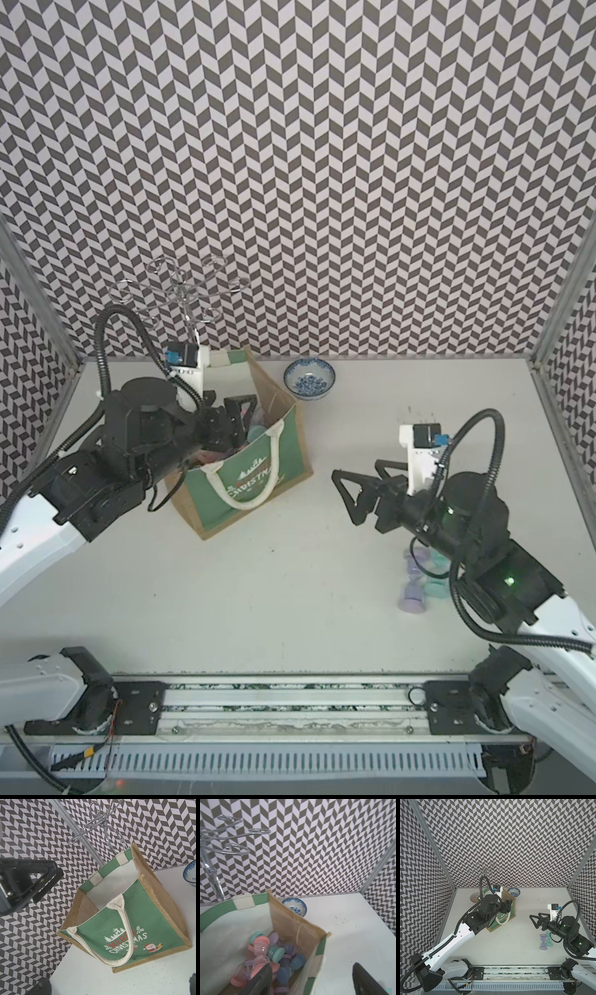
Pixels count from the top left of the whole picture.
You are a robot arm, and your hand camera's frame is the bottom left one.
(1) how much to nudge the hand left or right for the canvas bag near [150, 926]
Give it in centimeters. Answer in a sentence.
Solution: The left/right gap between the gripper fingers and the canvas bag near [150, 926] measures 8.6 centimeters to the right.
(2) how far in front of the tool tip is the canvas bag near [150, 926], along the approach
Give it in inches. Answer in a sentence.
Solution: Along where the gripper points, the separation between its tips and the canvas bag near [150, 926] is 7.8 inches.
